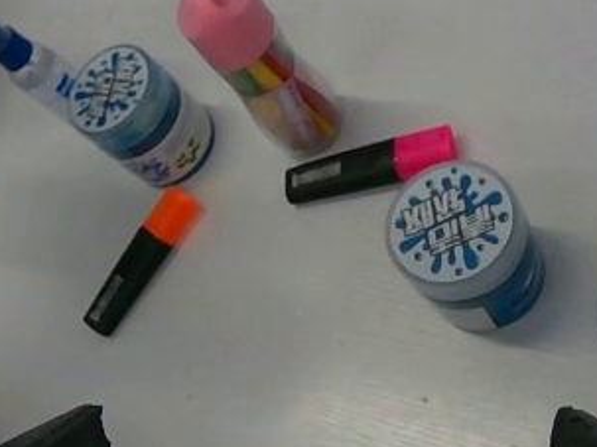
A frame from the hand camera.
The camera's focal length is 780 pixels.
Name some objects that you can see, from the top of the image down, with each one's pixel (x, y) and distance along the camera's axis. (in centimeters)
1. pink highlighter: [397, 160]; 43.6 cm
2. orange highlighter: [176, 211]; 49.2 cm

